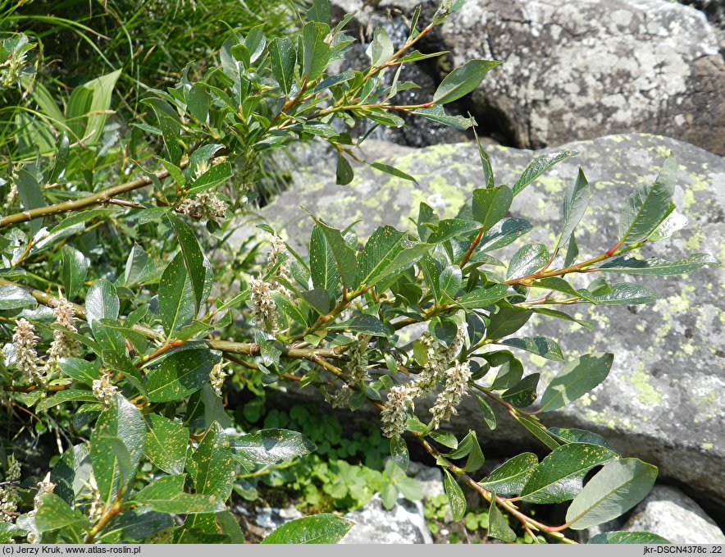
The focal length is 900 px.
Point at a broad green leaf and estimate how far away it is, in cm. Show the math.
Pixel: (659, 265)
Opposite edges: (599, 268), (718, 262)
Span in pixels = sqrt((718 - 599)^2 + (268 - 262)^2) = 119 px
Actual span: about 6.0 cm
Distance = focal length * actual span / span in pixels = 900 * 6.0 / 119 = 45.4 cm
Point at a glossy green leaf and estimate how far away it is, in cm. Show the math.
Pixel: (611, 493)
Opposite edges: (567, 522), (651, 464)
Span in pixels = sqrt((651 - 567)^2 + (522 - 464)^2) = 102 px
Actual span: about 4.6 cm
Distance = focal length * actual span / span in pixels = 900 * 4.6 / 102 = 40.6 cm
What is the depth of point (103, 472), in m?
0.363
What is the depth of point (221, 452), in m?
0.387
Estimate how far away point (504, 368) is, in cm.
49.3
